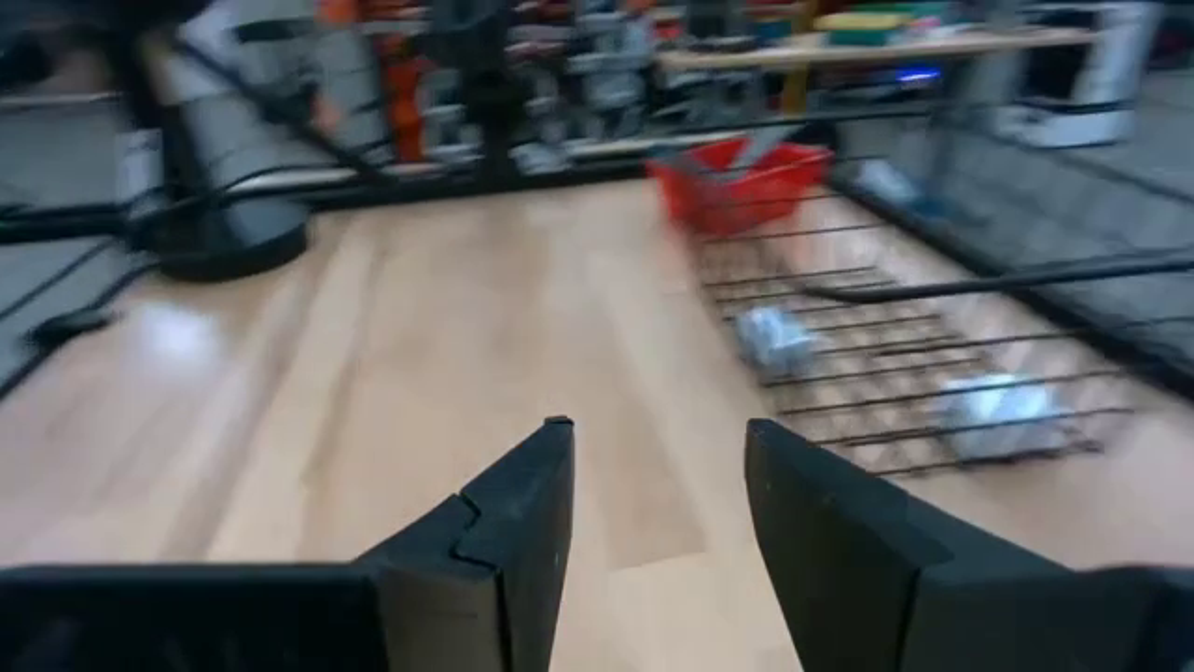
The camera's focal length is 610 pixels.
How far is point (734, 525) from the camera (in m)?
0.293
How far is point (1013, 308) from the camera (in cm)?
45.0
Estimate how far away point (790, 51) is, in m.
2.424
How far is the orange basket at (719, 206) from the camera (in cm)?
63.2
